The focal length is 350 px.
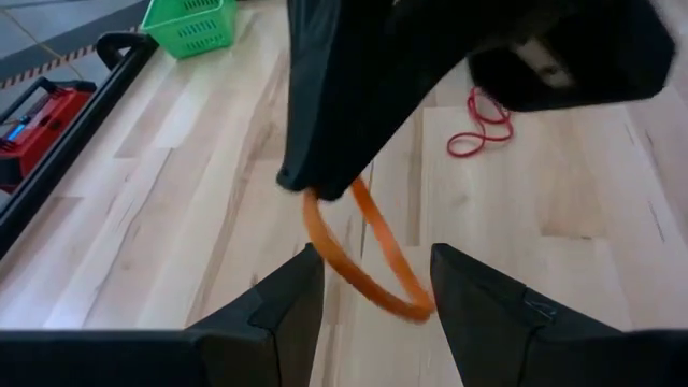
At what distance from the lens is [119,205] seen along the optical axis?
13.87 inches

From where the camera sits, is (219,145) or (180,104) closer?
(219,145)

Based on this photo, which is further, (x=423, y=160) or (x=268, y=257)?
(x=423, y=160)

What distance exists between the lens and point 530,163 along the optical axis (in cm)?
29.1

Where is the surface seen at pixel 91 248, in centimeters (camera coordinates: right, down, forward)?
(-24.2, 4.9, 32.6)

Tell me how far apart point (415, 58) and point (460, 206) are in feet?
0.708

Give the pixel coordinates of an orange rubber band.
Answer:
(360, 247)

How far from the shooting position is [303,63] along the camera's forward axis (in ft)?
0.276

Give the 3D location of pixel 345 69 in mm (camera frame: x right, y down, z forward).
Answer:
(0, -28, 76)

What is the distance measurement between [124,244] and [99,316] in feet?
0.218

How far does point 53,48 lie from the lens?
259.6 centimetres

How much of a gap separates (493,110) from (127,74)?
1.576ft

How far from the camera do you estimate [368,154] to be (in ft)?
0.278

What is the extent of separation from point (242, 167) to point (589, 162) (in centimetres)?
31.1

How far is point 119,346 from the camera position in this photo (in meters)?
0.035

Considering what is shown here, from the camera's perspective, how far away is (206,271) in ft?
0.952

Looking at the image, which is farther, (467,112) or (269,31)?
(269,31)

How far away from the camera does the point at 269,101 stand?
40.4cm
